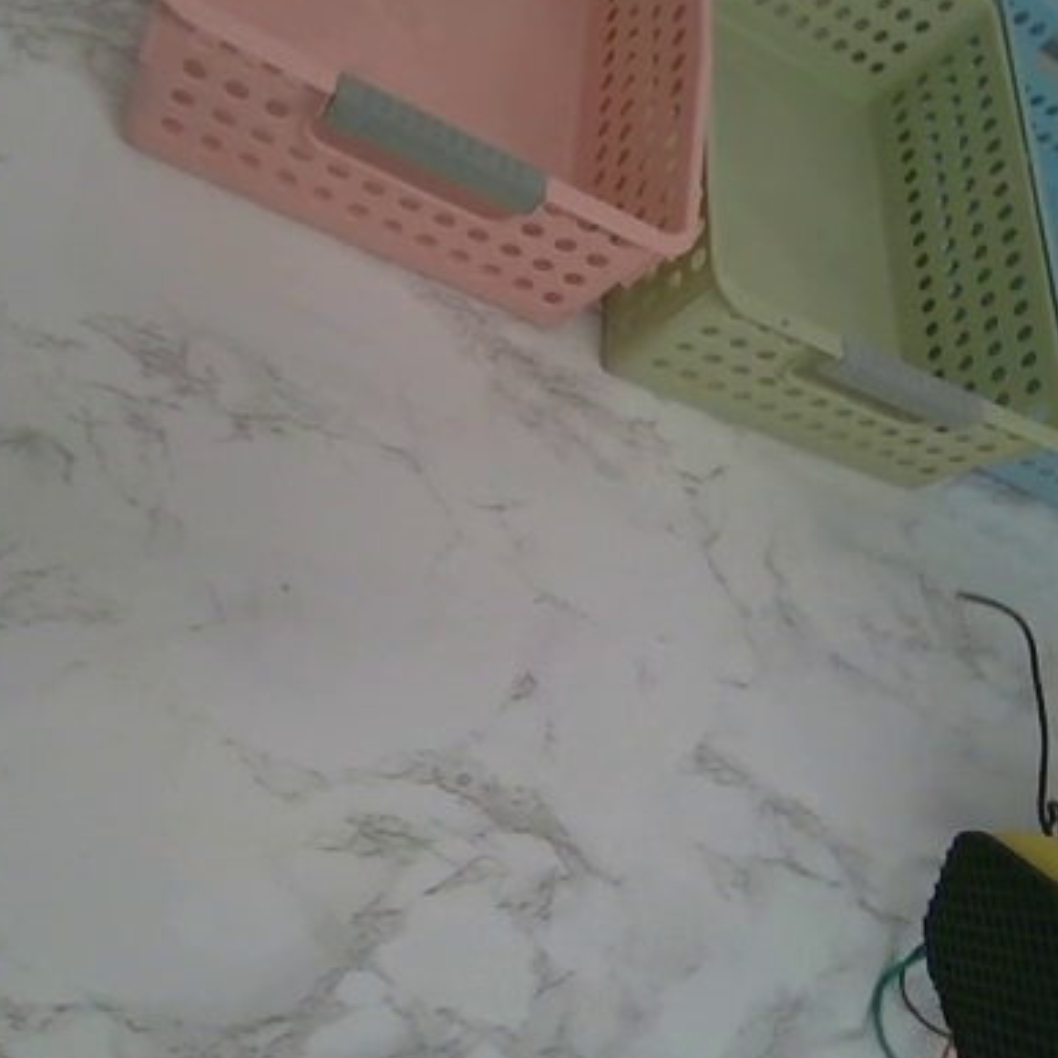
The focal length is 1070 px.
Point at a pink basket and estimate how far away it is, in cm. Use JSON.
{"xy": [452, 80], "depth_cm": 47.7}
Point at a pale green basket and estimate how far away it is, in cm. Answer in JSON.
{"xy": [859, 313], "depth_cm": 56.3}
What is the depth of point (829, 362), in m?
0.415
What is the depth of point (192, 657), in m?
0.343
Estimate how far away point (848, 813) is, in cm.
44.8
